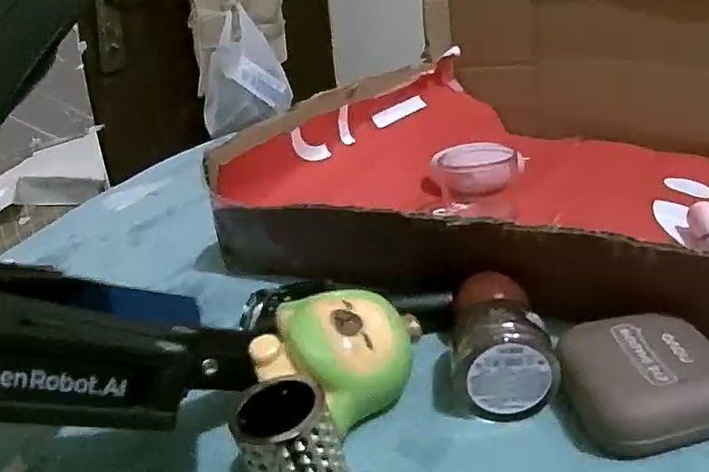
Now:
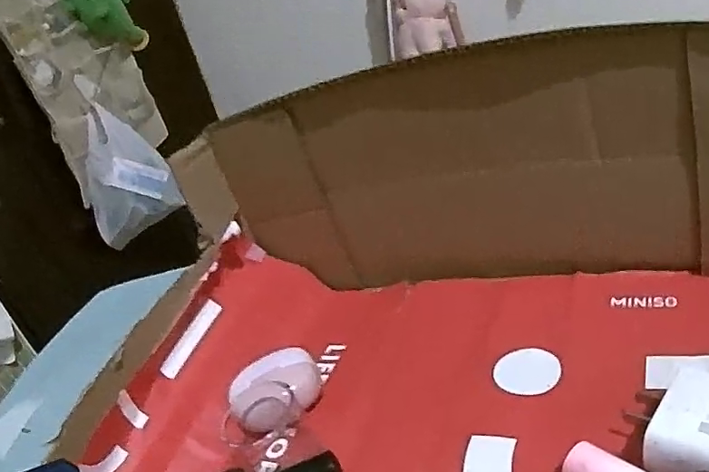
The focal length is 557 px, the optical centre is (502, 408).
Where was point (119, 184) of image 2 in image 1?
[240, 80]
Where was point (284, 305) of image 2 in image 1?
[474, 126]
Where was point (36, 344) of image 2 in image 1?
hidden
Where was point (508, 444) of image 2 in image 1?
[683, 207]
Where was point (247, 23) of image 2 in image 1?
out of view
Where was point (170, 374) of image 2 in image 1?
[378, 124]
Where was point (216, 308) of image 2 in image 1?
[421, 103]
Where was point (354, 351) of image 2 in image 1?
[538, 162]
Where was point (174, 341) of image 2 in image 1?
[387, 105]
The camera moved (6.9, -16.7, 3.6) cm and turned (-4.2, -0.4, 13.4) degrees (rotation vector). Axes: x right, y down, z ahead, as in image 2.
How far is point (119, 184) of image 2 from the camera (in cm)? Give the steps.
Same point in image 1: (240, 80)
Lens distortion: too large to triangulate
Depth by eye ≈ 88.0 cm
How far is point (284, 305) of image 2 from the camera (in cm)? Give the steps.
Same point in image 1: (474, 126)
Lens distortion: too large to triangulate
Depth by eye ≈ 33.4 cm
